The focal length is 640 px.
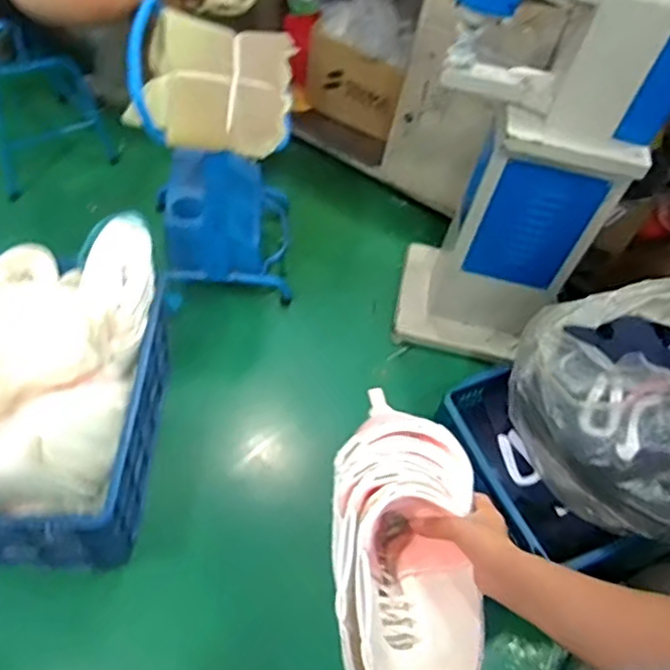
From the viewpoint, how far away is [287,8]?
6.562 ft

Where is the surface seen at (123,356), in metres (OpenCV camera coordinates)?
(-0.421, 0.042, 1.247)

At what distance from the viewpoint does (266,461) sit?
1.473 metres

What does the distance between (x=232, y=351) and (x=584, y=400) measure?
856 mm

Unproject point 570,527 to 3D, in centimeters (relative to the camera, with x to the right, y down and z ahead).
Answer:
(44.5, 36.4, 121.6)

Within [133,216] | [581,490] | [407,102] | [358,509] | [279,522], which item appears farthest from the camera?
[133,216]

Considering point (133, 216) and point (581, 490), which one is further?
point (133, 216)

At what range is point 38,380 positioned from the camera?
111.0cm

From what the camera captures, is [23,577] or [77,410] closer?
[77,410]

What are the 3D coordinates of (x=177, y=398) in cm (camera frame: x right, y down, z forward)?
(-37.5, 15.2, 150.1)

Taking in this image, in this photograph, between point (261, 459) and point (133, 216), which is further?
point (133, 216)

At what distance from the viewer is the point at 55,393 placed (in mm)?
1065

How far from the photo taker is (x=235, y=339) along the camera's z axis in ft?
5.364

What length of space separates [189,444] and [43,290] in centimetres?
46.2

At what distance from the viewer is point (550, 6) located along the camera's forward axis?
1.424m

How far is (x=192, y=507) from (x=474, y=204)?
93.5cm

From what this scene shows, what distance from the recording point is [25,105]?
1.938 metres

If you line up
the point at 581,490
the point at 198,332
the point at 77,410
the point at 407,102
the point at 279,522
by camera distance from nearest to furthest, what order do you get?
the point at 77,410 → the point at 581,490 → the point at 279,522 → the point at 198,332 → the point at 407,102

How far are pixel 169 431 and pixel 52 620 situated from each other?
1.440 ft

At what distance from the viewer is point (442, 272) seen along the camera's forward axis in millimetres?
1809

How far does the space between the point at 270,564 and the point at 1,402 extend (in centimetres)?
62.7

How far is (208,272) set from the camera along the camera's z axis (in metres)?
1.601

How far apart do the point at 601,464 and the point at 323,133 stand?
1.452 m
